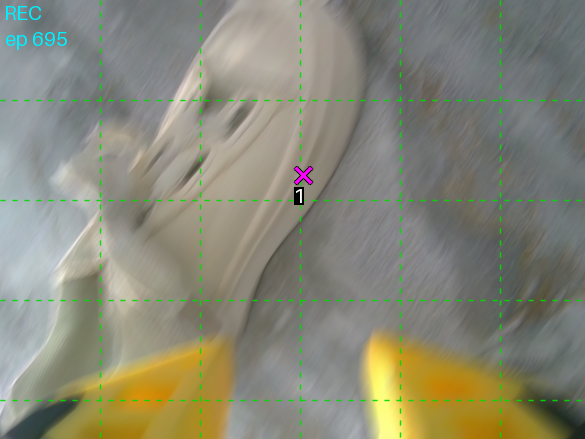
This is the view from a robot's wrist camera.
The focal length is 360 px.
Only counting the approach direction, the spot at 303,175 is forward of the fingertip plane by 4 inches.
